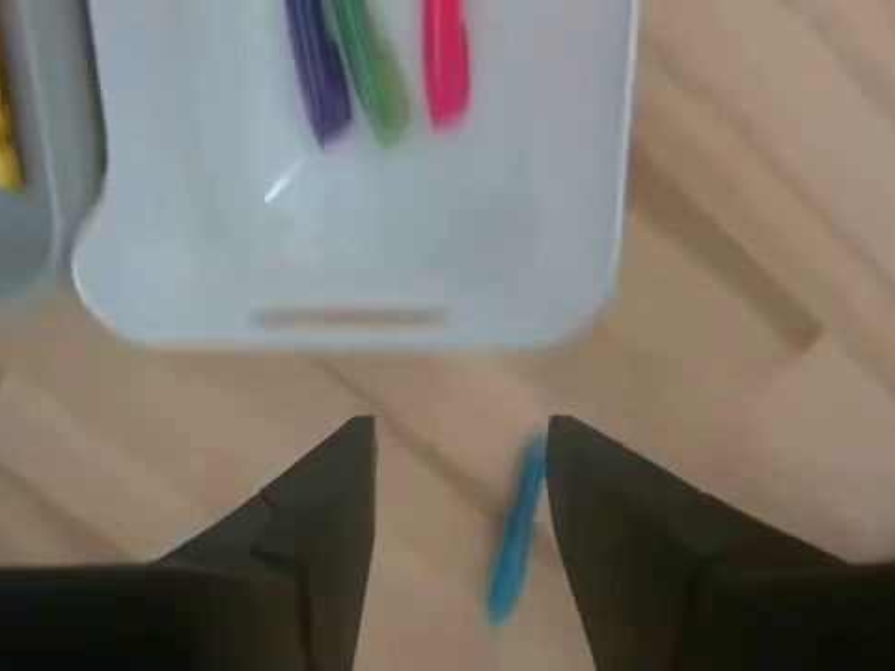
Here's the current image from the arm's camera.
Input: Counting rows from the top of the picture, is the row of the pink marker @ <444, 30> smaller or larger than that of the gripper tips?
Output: smaller
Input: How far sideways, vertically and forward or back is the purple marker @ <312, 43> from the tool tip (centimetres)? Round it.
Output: left: 4 centimeters / up: 8 centimeters / forward: 13 centimeters
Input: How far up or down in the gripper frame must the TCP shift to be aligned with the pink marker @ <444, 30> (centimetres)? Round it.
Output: up: 8 centimeters
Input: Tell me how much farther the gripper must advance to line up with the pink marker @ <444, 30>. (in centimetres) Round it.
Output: ~13 centimeters
